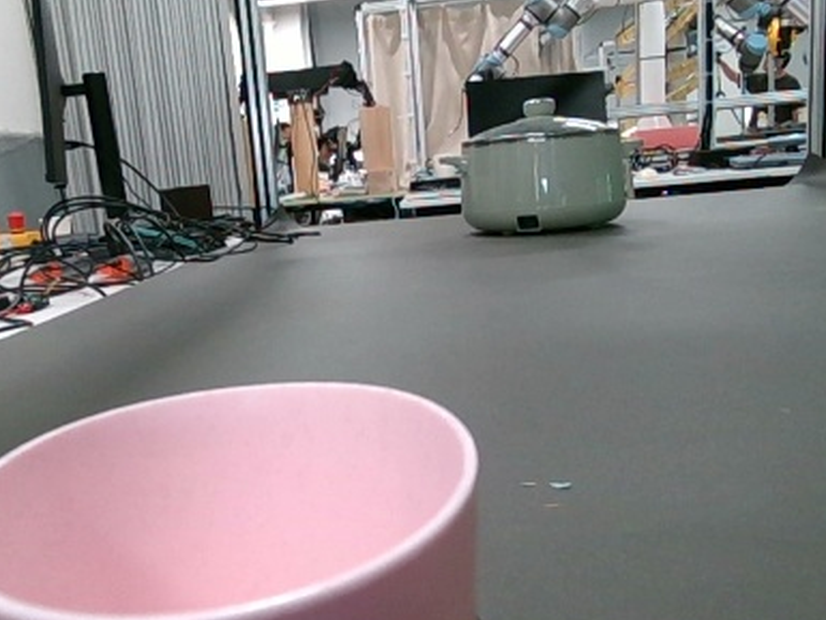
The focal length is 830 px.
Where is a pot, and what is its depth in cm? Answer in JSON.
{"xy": [543, 172], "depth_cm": 117.9}
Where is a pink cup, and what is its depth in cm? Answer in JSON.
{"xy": [215, 586], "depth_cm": 15.2}
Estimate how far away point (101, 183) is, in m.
1.49
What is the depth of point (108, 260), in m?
1.34
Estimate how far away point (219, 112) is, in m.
2.95
